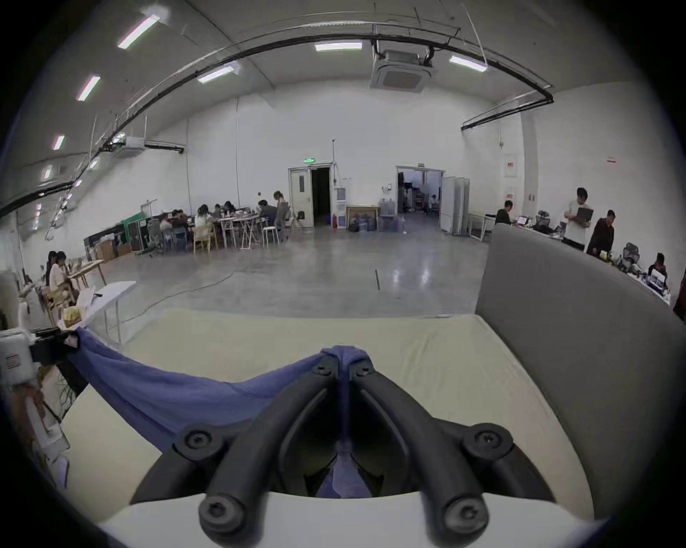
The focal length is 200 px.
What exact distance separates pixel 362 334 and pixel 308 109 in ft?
24.208

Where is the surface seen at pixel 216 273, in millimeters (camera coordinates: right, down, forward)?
(-2177, -17, 3086)

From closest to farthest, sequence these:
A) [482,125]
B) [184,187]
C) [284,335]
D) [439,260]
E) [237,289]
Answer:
1. [284,335]
2. [237,289]
3. [439,260]
4. [482,125]
5. [184,187]

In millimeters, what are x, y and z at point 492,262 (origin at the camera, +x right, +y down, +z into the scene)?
(729, -61, 820)

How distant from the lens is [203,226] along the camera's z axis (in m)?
4.108

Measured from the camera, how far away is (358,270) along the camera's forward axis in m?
3.078

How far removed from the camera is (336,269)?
313.1cm

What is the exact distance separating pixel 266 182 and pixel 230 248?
117.87 inches

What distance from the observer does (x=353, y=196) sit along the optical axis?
21.197 feet

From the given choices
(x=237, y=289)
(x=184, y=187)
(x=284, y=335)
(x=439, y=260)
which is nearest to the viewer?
(x=284, y=335)

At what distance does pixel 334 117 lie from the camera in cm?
541.4

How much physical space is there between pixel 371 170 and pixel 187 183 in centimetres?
726.2

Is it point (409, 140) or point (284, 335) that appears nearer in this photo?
point (284, 335)

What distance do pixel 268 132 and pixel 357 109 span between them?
3.108 meters

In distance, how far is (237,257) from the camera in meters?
3.985

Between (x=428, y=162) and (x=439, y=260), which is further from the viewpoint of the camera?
(x=428, y=162)

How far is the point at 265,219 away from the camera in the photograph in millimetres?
4746

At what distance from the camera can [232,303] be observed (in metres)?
2.135

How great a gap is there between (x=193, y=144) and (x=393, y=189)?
8.047 metres

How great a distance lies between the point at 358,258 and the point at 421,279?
51.15 inches

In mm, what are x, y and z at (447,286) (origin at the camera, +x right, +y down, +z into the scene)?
(1400, 163, 2479)

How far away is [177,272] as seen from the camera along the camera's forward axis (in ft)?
10.567

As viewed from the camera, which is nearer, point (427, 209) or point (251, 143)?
point (251, 143)
